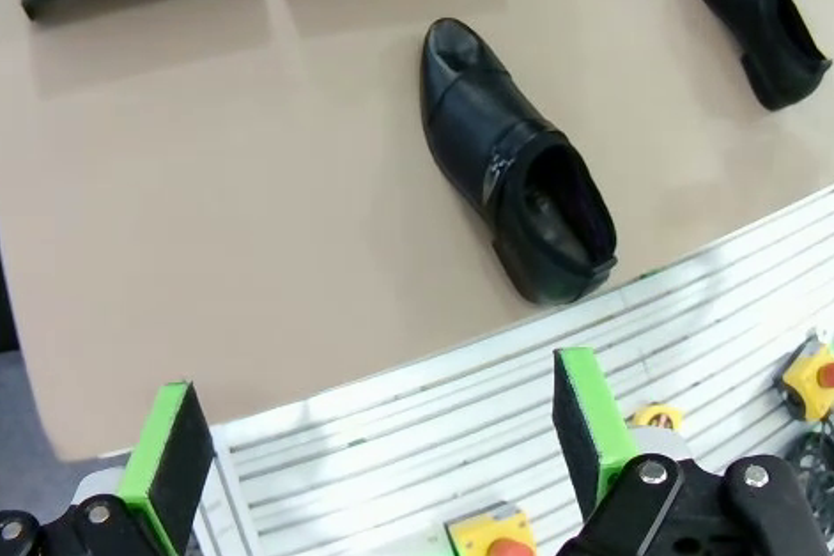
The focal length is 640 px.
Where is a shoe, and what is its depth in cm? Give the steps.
Location: (510, 162)
Edges: (460, 190), (556, 129)
Apparent span = sqrt((556 - 460)^2 + (190 - 129)^2) = 114 px
Real span: about 9.4 cm
Distance = focal length * real span / apparent span = 640 * 9.4 / 114 = 52.8 cm
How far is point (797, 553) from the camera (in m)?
0.073
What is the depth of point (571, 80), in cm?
61.5
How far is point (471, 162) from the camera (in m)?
0.519
